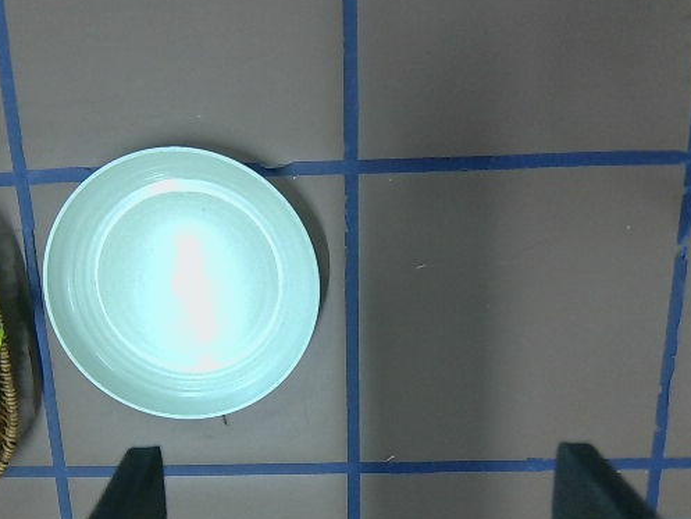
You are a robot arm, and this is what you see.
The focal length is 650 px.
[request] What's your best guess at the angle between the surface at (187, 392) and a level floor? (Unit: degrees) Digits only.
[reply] 31
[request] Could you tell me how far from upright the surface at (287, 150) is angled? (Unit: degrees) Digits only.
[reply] 90
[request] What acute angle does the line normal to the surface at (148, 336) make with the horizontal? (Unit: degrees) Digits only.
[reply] 88
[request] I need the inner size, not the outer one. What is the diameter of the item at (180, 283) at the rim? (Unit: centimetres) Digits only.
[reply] 18
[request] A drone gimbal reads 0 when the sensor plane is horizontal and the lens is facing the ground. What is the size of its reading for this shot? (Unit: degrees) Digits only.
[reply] 11
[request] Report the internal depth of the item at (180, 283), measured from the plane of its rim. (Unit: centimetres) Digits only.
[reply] 2
